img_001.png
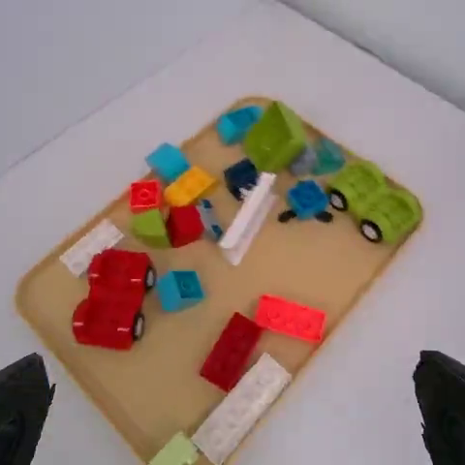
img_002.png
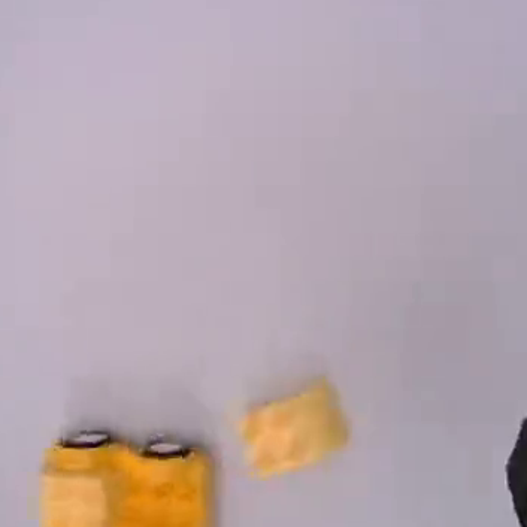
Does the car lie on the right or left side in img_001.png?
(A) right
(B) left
A
